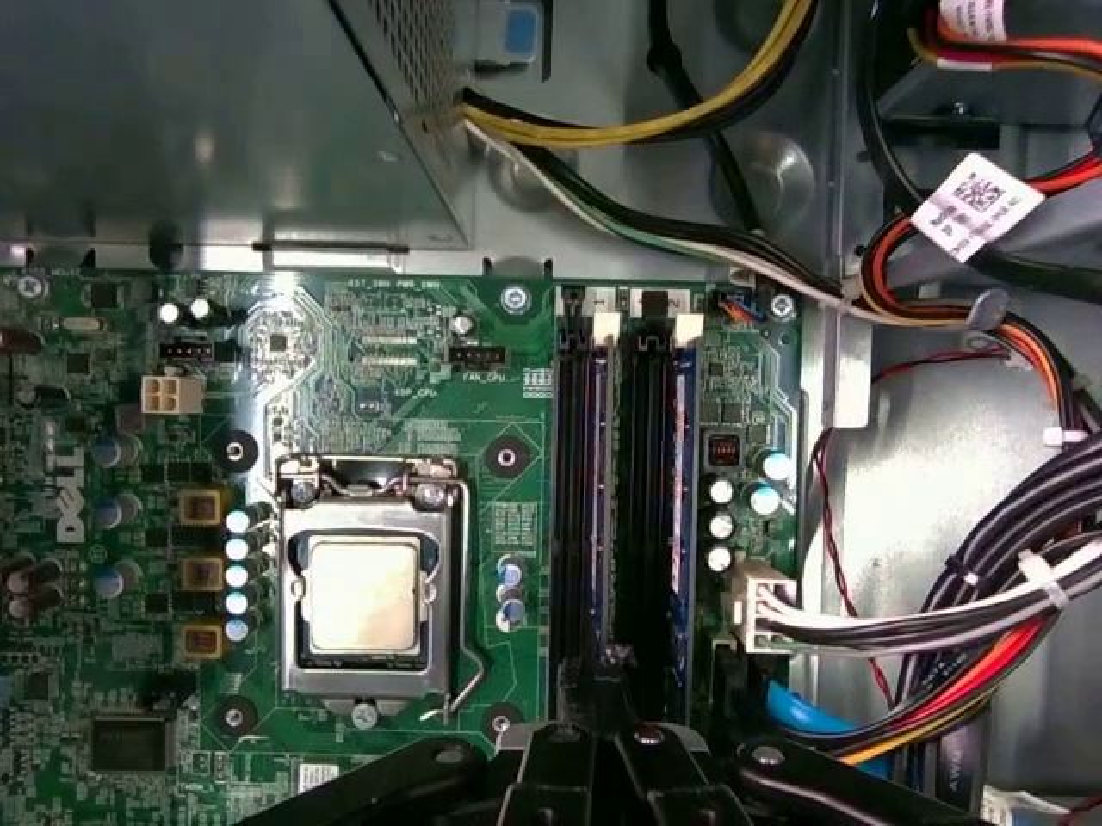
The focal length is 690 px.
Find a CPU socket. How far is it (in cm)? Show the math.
Pixel: (372, 529)
Edges: (370, 698), (374, 459)
Span in pixels = √((374 - 370)² + (698 - 459)²) = 239 px
True span ≈ 6.5 cm
Distance = focal length · true span / span in pixels = 690 · 6.5 / 239 = 18.8 cm
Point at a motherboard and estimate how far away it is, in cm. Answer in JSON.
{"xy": [328, 515], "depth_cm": 18.3}
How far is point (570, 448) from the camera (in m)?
0.186
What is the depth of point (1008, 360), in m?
0.197
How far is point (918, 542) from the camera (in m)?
0.205
